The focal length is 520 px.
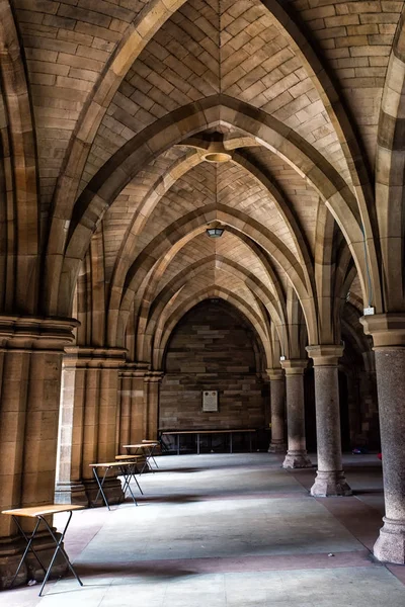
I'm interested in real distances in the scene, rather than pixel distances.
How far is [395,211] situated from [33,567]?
5392 millimetres

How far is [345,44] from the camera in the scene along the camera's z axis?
227 inches

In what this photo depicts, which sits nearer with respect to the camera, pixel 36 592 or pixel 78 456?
pixel 36 592

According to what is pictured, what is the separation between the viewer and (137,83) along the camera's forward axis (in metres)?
6.49

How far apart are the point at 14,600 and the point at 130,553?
1584 millimetres

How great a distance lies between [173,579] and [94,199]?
428cm

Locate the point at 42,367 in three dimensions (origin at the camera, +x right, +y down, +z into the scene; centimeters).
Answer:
(-167, 67, 538)

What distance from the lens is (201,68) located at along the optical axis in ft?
22.2

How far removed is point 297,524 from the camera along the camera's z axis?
273 inches

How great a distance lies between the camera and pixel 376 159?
20.4ft

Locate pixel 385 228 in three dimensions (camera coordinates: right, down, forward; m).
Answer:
(2.17, -0.89, 6.11)

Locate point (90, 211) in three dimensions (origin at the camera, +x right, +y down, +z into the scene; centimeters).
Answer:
(-136, -112, 628)

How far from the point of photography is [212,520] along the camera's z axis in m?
7.30

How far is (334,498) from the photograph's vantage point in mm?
8805

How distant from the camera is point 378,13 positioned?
5.35m

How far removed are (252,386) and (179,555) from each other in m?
15.4

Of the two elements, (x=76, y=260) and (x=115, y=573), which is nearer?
(x=115, y=573)

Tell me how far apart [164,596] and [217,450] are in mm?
15825

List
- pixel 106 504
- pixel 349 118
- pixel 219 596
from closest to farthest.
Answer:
pixel 219 596
pixel 349 118
pixel 106 504

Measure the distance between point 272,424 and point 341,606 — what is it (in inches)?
536

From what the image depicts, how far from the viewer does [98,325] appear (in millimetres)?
9156

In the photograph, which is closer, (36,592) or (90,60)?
(36,592)

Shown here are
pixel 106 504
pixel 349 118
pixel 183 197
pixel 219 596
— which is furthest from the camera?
pixel 183 197
